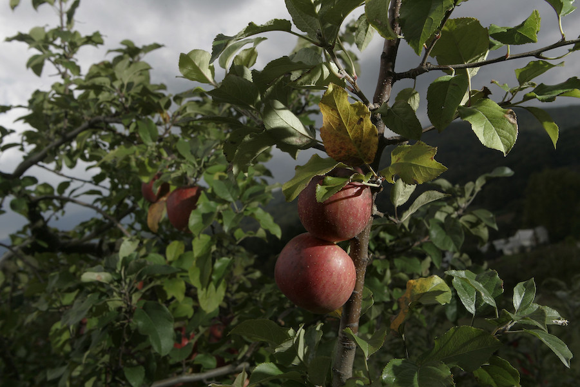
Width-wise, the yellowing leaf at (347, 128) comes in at 4.5 cm.
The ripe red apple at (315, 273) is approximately 8.3 cm in width.
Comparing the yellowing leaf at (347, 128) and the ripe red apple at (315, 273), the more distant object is the ripe red apple.
